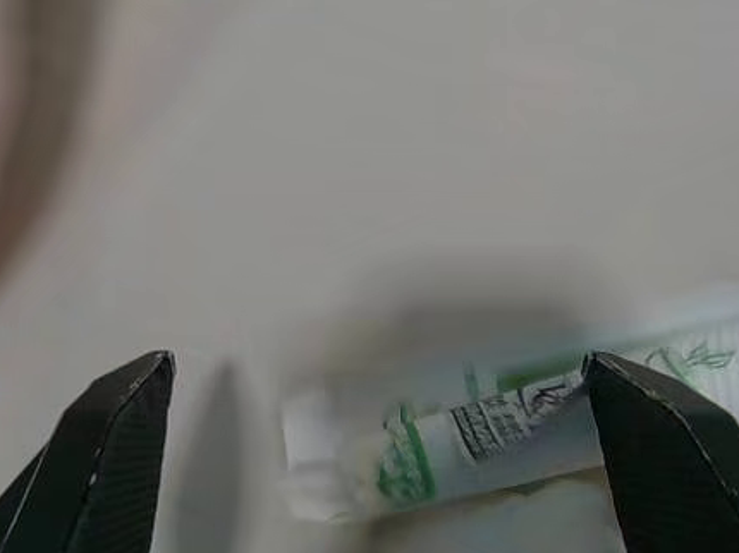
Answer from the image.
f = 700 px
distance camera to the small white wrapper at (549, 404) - 126 millimeters.
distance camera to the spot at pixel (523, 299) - 139 millimeters.
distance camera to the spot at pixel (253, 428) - 133 millimeters.
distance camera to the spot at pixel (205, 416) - 136 millimeters.
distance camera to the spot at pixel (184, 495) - 131 millimeters.
